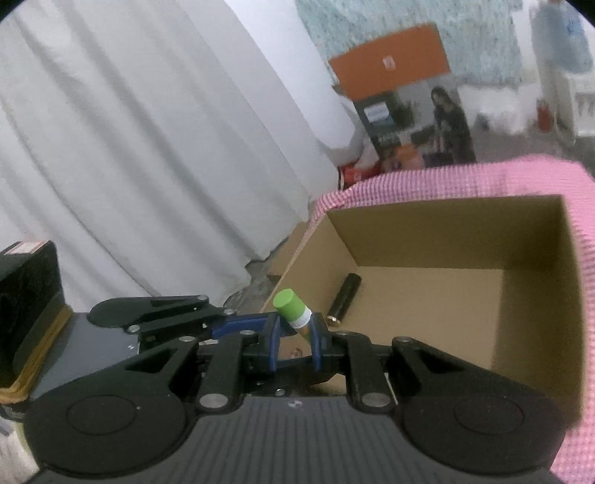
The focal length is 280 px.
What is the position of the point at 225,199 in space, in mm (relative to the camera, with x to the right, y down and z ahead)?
(-338, -268, 1312)

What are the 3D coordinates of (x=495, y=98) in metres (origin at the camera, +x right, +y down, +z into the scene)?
(1.177, -0.918, 1.132)

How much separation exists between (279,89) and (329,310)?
1.240 m

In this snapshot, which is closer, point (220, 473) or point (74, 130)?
point (220, 473)

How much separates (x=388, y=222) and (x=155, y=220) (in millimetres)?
1060

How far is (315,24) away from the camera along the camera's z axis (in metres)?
1.293

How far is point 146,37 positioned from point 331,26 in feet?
3.495

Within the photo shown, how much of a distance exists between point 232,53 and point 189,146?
549 millimetres

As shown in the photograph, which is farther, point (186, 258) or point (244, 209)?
point (244, 209)

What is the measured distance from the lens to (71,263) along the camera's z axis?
833 millimetres

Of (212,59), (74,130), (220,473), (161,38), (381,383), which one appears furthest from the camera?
(212,59)

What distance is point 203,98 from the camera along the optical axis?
1151 millimetres

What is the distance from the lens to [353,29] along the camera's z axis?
1230mm

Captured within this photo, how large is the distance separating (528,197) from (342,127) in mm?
1561

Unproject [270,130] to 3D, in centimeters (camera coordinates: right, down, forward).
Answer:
(-13.8, -68.9, 143.9)

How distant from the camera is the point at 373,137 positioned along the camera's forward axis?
3.578 feet

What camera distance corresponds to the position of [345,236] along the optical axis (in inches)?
15.61

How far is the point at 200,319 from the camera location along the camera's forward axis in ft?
0.573

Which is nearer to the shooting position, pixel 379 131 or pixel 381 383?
pixel 381 383

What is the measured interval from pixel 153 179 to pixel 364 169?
1.028 m

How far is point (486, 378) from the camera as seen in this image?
0.056 m

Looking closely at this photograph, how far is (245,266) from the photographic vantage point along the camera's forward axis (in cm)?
151.2

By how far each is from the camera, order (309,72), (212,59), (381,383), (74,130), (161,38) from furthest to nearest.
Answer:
(309,72) → (212,59) → (161,38) → (74,130) → (381,383)
